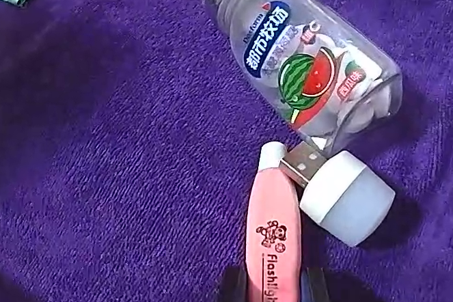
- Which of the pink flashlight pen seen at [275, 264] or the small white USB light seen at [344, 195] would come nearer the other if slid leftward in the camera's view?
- the small white USB light
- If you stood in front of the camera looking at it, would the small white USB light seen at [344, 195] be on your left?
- yes
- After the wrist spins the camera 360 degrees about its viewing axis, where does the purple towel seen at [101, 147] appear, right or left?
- left
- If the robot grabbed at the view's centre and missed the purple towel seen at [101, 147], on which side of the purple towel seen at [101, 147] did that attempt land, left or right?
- right
